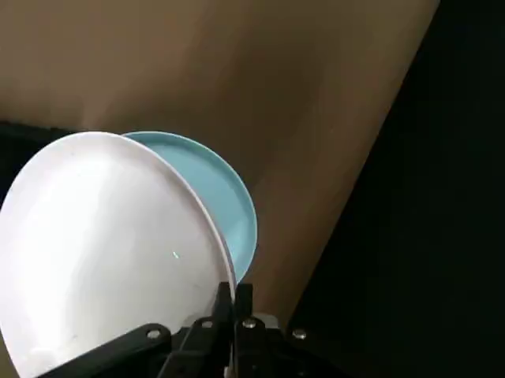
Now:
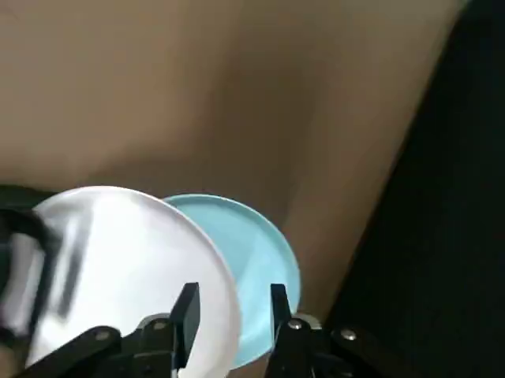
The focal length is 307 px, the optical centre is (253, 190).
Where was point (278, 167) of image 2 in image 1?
[249, 121]
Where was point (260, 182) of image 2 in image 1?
[230, 135]
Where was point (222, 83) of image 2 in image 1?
[186, 22]
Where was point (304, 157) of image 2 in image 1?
[278, 114]
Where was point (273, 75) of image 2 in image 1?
[243, 20]
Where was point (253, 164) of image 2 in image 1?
[222, 115]
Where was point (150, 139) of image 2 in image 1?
[106, 74]
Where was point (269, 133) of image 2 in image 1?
[239, 83]
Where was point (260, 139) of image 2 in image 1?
[229, 89]
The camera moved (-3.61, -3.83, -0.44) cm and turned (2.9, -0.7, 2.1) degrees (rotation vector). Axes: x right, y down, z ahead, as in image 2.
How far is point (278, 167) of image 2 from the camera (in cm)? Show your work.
In image 1: (249, 121)
Lens distortion: small
Corrected for the turn = (249, 121) rotated by (-2.9, 0.7, -2.1) degrees = (251, 137)
Parallax in y = 137 - 167 = -30 px
Pixels from centre = 137 - 190 = -53 px
Depth = (focal length * move down - pixels from centre * move ahead) / parallax = (307 * (-3.83) - (-53) * (-0.44)) / (-30) = (-1175.81 - 23.32) / (-30) = -1199.13 / (-30) = 40.0 cm
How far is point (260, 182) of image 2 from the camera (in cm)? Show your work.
In image 1: (230, 135)
Lens distortion: small
Corrected for the turn = (230, 135) rotated by (-2.9, 0.7, -2.1) degrees = (232, 152)
Parallax in y = 152 - 182 = -30 px
Pixels from centre = 152 - 190 = -38 px
Depth = (focal length * move down - pixels from centre * move ahead) / parallax = (307 * (-3.83) - (-38) * (-0.44)) / (-30) = (-1175.81 - 16.72) / (-30) = -1192.53 / (-30) = 39.8 cm
